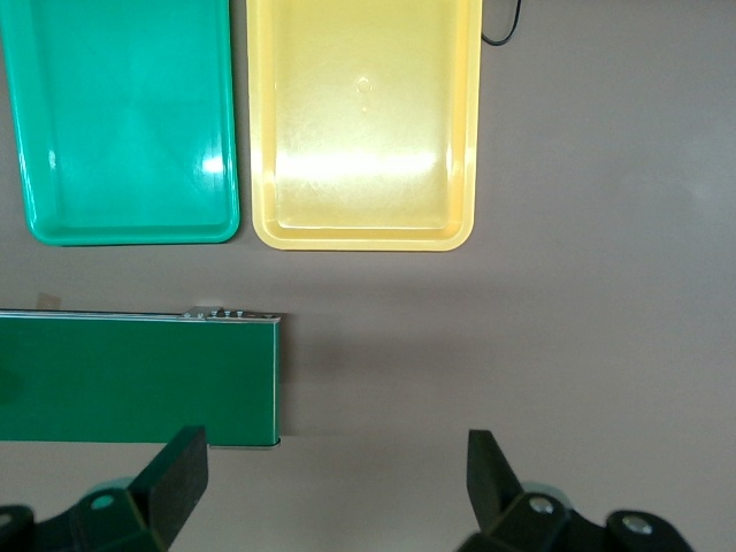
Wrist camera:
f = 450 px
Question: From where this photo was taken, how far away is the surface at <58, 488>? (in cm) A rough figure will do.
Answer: About 60 cm

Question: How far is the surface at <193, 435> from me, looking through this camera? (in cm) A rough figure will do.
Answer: About 14 cm

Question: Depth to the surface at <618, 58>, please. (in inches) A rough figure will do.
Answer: About 21 in

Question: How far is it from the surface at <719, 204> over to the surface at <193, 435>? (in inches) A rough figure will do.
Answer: About 27 in

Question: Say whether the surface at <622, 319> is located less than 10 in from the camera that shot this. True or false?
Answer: False

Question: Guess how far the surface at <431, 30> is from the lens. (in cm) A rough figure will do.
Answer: About 53 cm

